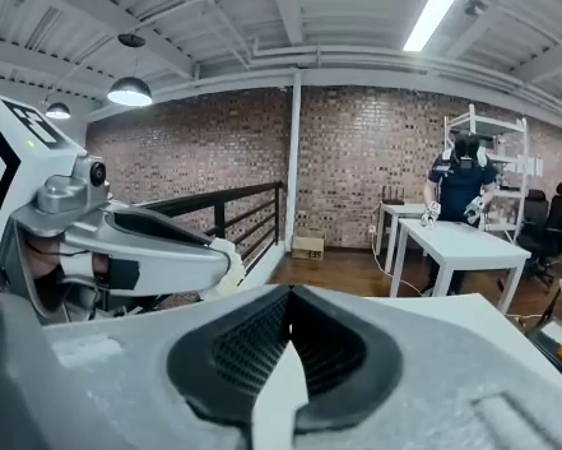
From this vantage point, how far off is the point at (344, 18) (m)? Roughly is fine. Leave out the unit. 1.4
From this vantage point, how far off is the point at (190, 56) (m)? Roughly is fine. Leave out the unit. 2.2
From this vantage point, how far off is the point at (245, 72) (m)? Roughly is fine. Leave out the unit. 2.1
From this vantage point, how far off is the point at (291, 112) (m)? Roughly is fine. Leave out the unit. 2.1
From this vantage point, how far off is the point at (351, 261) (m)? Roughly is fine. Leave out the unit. 1.9
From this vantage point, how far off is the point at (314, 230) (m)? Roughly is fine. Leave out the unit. 2.4
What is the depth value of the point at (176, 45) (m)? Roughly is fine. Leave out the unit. 1.9
